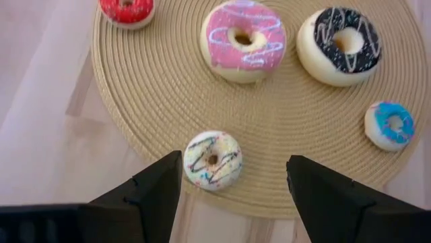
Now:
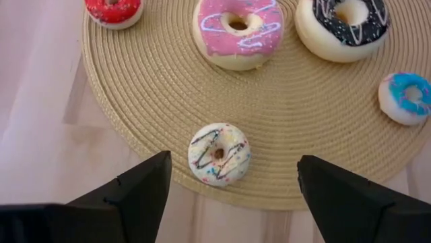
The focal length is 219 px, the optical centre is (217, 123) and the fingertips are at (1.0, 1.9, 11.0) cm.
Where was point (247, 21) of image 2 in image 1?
[252, 37]
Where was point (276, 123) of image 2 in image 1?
[268, 136]
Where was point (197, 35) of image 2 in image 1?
[204, 44]
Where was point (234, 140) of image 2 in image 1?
[228, 149]
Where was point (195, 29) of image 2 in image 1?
[202, 38]
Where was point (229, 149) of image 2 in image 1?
[223, 156]
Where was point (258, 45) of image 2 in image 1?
[261, 62]
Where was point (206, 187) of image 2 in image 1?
[197, 190]
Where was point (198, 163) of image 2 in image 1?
[193, 166]
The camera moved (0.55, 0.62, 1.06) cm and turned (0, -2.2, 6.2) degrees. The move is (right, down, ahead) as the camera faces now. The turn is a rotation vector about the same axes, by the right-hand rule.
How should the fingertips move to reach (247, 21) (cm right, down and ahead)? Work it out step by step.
Match in image 1: (252, 37)
Lens distortion: small
With the camera's turn undone = (252, 37) rotated by (0, 2.2, -6.2) degrees = (251, 33)
Shift in y = 33 - 21 = 12 px
Pixels from centre = 33 - 123 = -90 px
Depth = (focal length * move down - pixels from centre * move ahead) / shift = (219 * 0.62 - (-90) * 1.06) / 12 = (135.78 - (-95.4)) / 12 = 231.18 / 12 = 19.3 cm
Right of the camera = (x - centre x) * depth / focal length = (247 - 217) * 19.3 / 219 = 2.6 cm
Down from the camera = (y - centre y) * depth / focal length = (21 - 123) * 19.3 / 219 = -9.0 cm
Offset = (right, down, depth) - fingertips = (2.6, -9.0, 19.3) - (1.0, 1.9, 11.0) = (1.6, -10.9, 8.3) cm
Between the fingers? no
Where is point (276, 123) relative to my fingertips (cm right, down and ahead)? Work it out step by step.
Match in image 1: (268, 136)
Lens distortion: small
With the camera's turn undone = (268, 136) rotated by (0, 2.2, -6.2) degrees = (278, 130)
Shift in y = 130 - 123 = 7 px, too small to triangulate
Depth by eye: about 19.2 cm
Right of the camera = (x - centre x) * depth / focal length = (276 - 217) * 19.2 / 219 = 5.2 cm
Down from the camera = (y - centre y) * depth / focal length = (123 - 123) * 19.2 / 219 = 0.0 cm
Offset = (right, down, depth) - fingertips = (5.2, 0.0, 19.2) - (1.0, 1.9, 11.0) = (4.2, -1.9, 8.2) cm
Between the fingers? no
